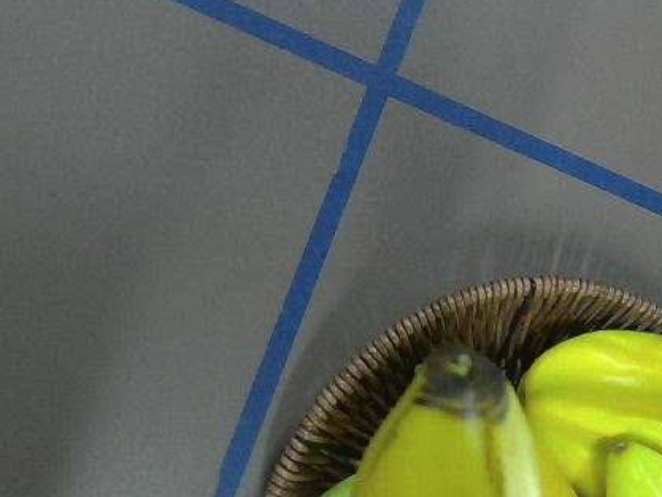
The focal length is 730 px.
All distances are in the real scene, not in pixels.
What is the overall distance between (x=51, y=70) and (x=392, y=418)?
23.1 cm

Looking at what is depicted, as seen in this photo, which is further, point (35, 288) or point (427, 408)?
point (35, 288)

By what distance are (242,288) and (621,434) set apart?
0.529ft

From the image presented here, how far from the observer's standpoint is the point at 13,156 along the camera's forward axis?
29.4 centimetres

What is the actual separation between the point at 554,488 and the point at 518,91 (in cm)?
17.1

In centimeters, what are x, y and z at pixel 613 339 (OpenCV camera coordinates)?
(11.2, 3.6, 28.6)

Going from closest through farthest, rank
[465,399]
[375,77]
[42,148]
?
[465,399] → [42,148] → [375,77]

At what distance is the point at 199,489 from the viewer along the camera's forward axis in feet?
1.02

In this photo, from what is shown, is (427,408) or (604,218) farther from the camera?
(604,218)

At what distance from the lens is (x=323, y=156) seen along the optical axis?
1.033 feet

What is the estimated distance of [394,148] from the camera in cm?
32.0

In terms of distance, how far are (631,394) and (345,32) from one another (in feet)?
0.62

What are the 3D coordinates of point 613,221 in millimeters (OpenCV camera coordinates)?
(133, -13, 339)

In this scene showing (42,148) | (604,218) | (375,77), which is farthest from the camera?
(604,218)

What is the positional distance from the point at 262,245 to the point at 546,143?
0.14m

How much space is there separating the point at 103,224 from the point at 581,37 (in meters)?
0.23

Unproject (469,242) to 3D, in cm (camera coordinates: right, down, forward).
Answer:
(6.2, -0.3, 32.7)

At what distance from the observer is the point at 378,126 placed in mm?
319

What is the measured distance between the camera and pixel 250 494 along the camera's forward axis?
313mm

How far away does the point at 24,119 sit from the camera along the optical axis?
0.965ft

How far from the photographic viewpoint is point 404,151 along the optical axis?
0.32 m

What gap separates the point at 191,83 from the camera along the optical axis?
30.5cm

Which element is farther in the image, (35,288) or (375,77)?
(375,77)
